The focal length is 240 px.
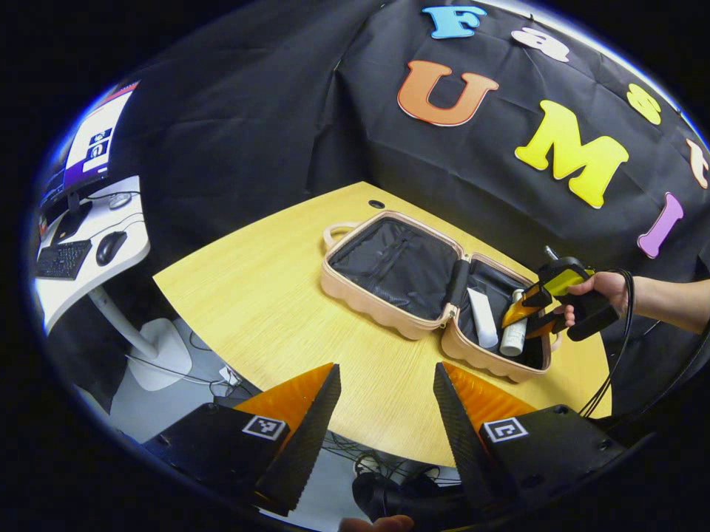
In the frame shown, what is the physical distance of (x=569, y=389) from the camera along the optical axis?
279 millimetres

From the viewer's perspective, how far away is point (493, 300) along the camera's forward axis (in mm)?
458

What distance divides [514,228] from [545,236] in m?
0.114

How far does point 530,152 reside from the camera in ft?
1.518

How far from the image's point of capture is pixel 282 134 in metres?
0.624

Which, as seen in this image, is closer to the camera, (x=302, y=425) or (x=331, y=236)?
(x=302, y=425)

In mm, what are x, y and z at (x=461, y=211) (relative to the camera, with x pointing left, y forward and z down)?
(-340, 688, -205)

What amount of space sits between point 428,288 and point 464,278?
0.257ft

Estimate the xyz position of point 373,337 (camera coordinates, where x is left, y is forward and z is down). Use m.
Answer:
(-0.024, 0.329, 0.119)

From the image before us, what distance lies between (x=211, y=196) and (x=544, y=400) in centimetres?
107.0

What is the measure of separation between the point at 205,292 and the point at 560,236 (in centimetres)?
91.8

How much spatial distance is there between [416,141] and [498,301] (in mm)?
596

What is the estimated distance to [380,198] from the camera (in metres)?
0.727

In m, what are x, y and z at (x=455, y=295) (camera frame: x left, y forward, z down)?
(-0.161, 0.353, 0.056)

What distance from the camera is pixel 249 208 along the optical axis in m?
0.758

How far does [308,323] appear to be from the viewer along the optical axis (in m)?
0.319

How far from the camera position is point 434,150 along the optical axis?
622mm

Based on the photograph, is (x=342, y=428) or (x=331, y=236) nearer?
(x=342, y=428)

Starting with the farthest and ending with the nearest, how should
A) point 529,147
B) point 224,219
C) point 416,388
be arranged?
point 224,219
point 529,147
point 416,388

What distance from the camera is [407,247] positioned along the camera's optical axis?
46.4 centimetres

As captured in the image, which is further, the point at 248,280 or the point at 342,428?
the point at 248,280

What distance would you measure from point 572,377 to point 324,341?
57.5 cm

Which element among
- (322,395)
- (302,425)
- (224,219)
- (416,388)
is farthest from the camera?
(224,219)
